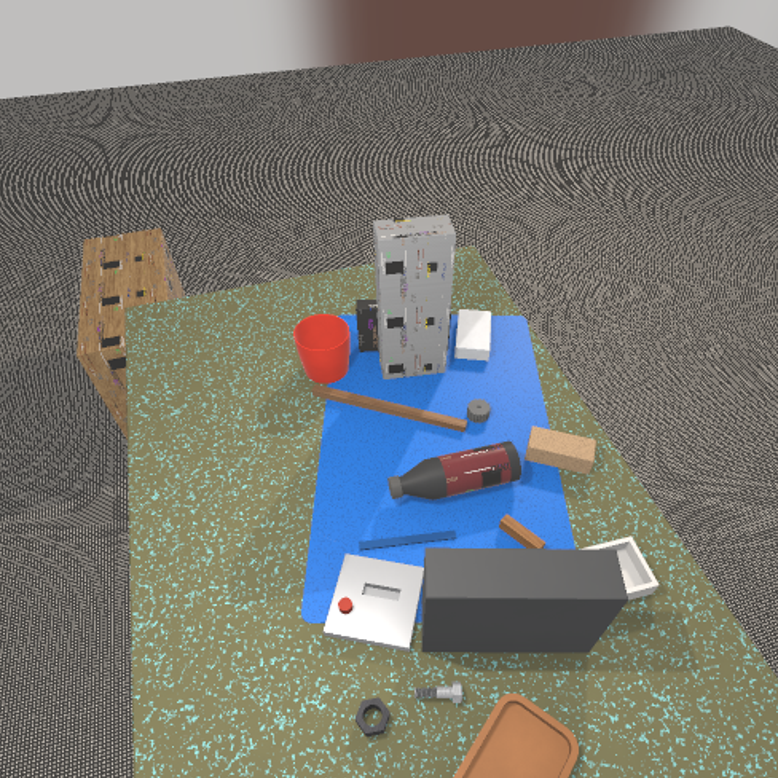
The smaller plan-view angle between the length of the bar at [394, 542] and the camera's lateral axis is 6 deg.
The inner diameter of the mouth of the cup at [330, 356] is 3.3 in.
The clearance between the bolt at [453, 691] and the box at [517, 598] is 1.4 in.
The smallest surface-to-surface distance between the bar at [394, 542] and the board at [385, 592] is 0.5 in.
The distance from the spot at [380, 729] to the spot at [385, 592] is 6.1 in.
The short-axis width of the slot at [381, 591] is 0.6 in.
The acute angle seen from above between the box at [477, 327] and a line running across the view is 82 deg.
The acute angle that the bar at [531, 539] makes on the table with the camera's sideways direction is 44 deg.
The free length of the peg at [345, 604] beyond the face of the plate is 0.4 in.
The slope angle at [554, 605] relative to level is 88 deg.
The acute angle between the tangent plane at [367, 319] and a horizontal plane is 90 deg.
